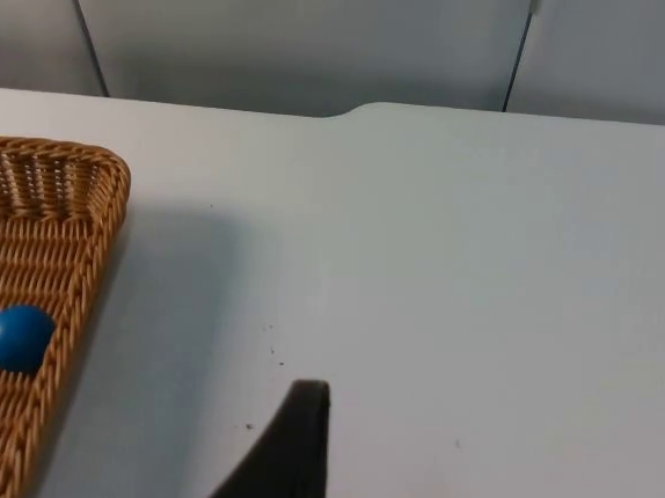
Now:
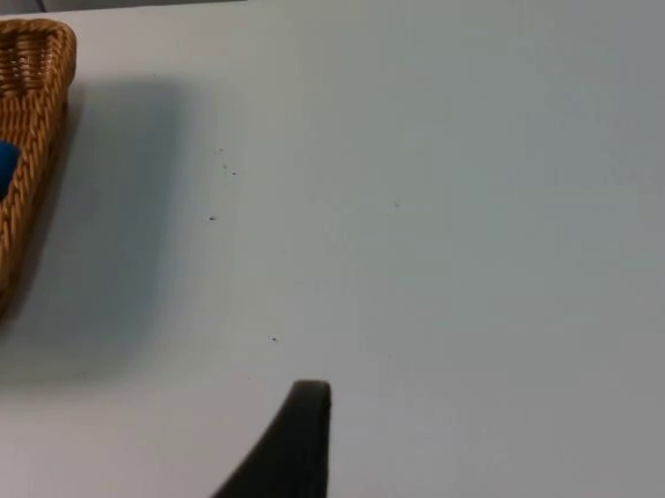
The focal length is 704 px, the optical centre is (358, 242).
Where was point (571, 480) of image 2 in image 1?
out of view
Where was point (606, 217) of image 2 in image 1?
out of view
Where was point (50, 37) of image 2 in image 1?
[102, 170]
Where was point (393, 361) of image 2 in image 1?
out of view
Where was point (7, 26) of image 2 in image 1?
[57, 149]
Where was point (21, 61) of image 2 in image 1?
[67, 184]
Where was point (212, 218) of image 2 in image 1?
[248, 423]
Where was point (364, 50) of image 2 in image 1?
[443, 210]
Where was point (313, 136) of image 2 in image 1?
[374, 323]
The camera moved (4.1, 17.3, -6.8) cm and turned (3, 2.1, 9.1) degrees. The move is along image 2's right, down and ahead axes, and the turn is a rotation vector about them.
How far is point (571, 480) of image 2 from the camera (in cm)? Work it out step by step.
In image 1: out of view, so can't triangulate
Depth by eye ≈ 38.7 cm
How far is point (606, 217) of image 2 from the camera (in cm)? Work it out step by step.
In image 1: out of view, so can't triangulate
Depth by eye ≈ 51.0 cm
